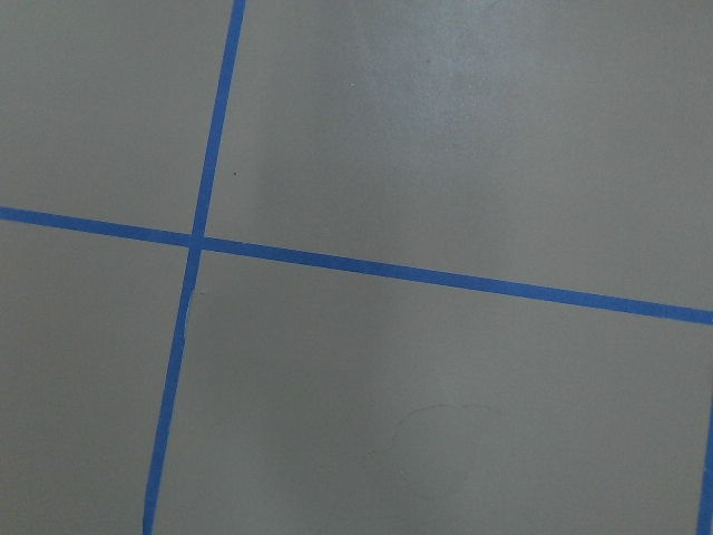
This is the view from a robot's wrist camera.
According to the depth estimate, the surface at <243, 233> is 39.8 centimetres from the camera.
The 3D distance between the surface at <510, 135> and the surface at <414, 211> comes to 9.3 centimetres.
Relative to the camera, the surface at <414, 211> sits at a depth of 39.3 centimetres.
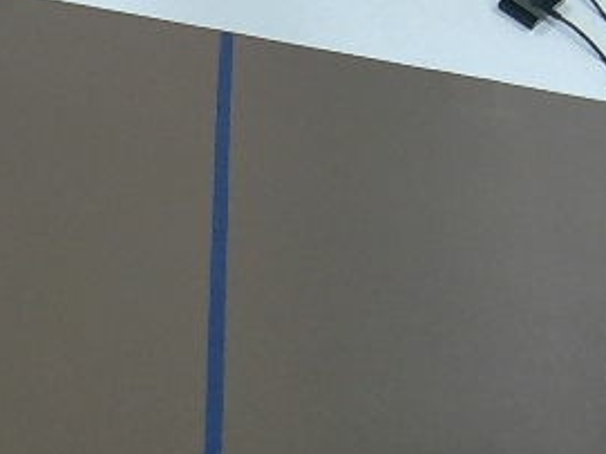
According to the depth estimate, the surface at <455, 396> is 62.2 centimetres from the camera.
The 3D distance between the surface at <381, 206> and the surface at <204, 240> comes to 12.8 centimetres.
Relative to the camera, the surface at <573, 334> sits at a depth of 67.8 centimetres.
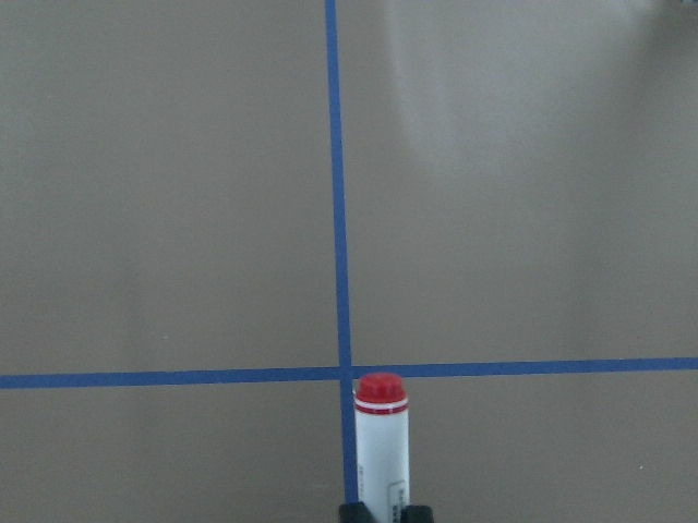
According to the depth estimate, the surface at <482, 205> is 45.0 centimetres from the camera.
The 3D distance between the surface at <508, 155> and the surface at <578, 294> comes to 14.0 centimetres.
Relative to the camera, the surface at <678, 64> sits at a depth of 50.6 centimetres.
